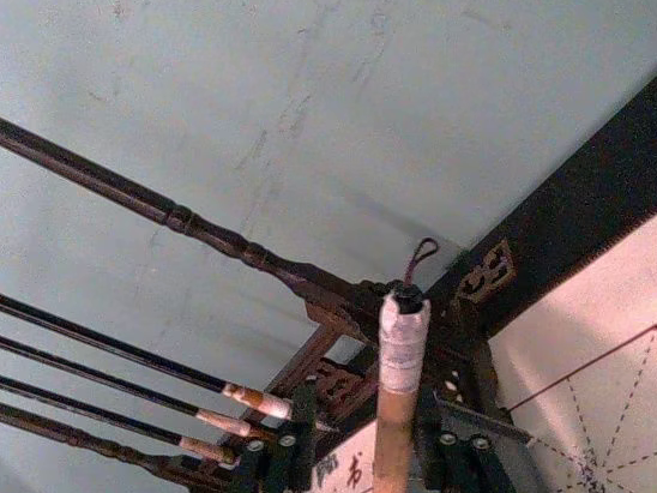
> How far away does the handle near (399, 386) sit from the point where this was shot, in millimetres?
143 mm from the camera.
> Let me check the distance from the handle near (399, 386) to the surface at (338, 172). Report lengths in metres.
I'd say 0.220 m.
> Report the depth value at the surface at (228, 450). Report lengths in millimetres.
About 351 mm.
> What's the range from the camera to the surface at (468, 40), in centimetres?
About 27.5 cm from the camera.
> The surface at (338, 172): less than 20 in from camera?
yes
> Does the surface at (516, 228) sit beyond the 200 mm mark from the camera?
yes
